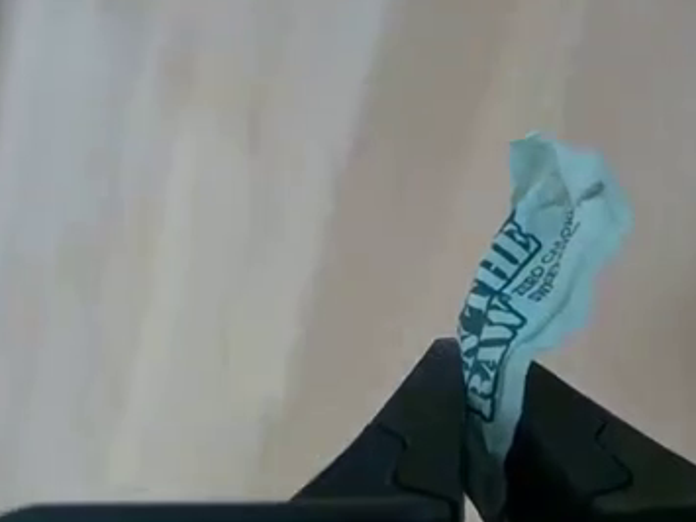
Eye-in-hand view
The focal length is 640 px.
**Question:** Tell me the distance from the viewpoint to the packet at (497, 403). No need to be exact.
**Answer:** 8 cm

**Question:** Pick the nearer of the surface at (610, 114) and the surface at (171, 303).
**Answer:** the surface at (610, 114)

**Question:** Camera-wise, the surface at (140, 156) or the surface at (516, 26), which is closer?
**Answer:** the surface at (516, 26)

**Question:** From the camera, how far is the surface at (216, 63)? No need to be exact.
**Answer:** 28 cm

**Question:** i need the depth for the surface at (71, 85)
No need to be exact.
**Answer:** 36 cm

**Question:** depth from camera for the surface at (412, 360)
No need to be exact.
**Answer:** 22 cm

